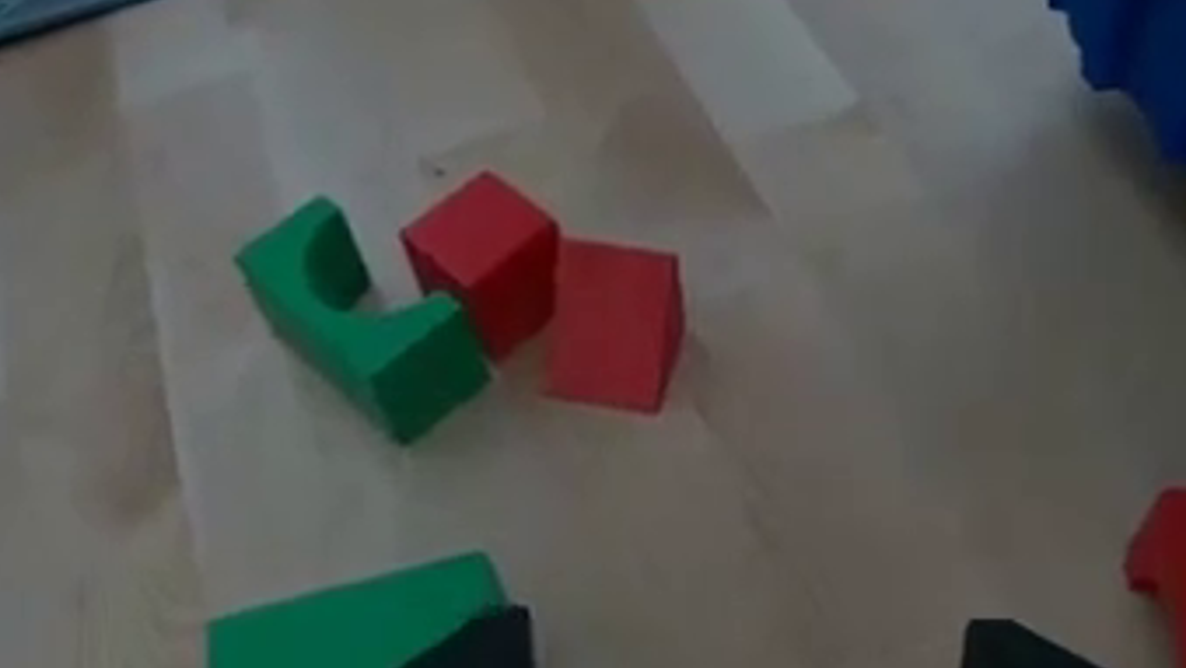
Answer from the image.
Camera-to-small red block @ (617, 330) range?
The small red block @ (617, 330) sits about 284mm away.
Can I get the width of the small red block @ (617, 330)?
Probably around 31mm.
